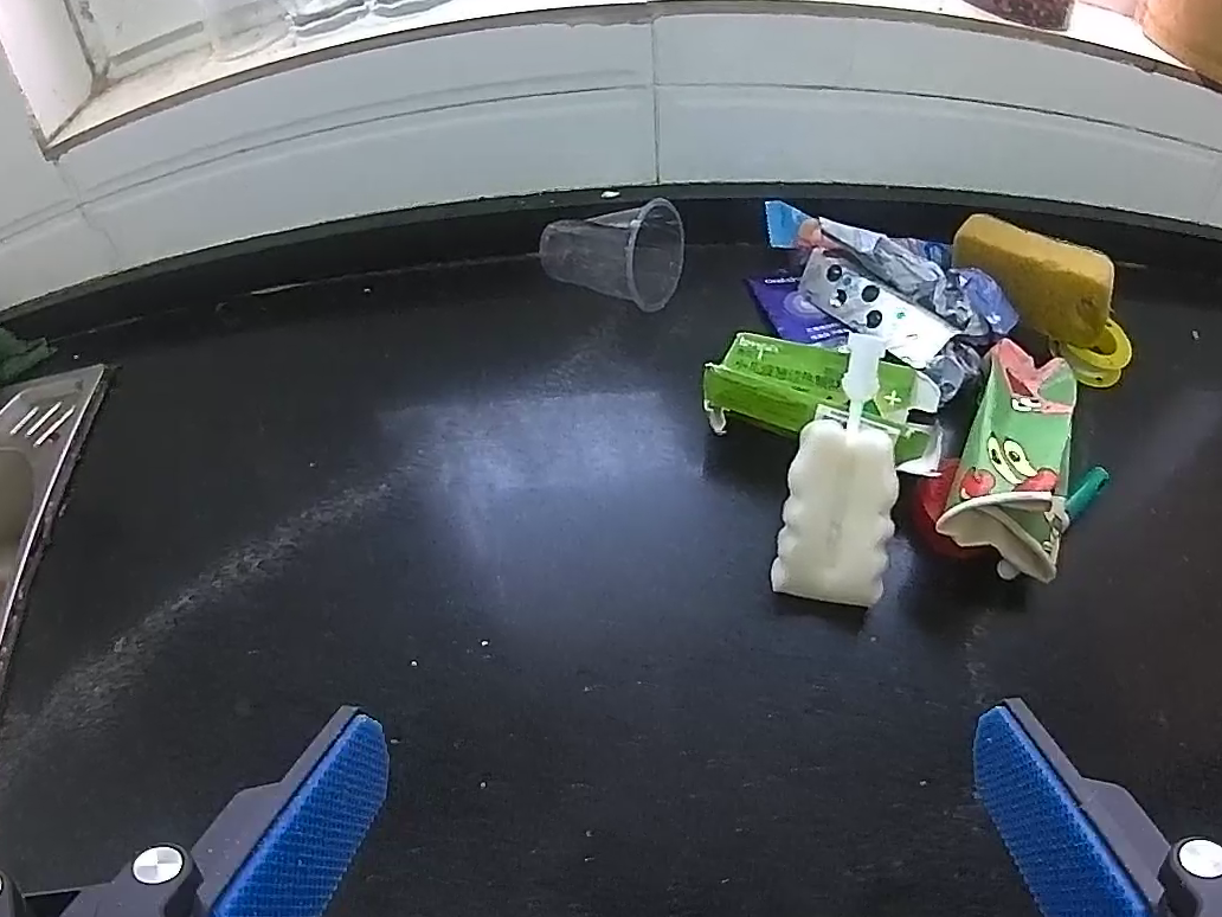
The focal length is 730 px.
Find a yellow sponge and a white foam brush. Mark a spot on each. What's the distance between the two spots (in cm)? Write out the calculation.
Yellow sponge: pixel (1033, 271), depth ≈ 37.0 cm
White foam brush: pixel (837, 514), depth ≈ 31.8 cm
Difference across the image ≈ 19.5 cm
Depth difference = 37.0 - 31.8 = 5.2 cm
Distance = sqrt(difference across the image^2 + depth difference^2) = sqrt(19.5^2 + 5.2^2) = 20.2 cm
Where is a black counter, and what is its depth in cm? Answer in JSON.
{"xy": [553, 639], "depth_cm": 32.9}
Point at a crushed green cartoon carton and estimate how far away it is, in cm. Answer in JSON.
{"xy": [1015, 473], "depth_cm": 30.3}
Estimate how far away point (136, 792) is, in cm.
27.8
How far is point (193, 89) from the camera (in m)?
0.335
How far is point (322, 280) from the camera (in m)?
0.471
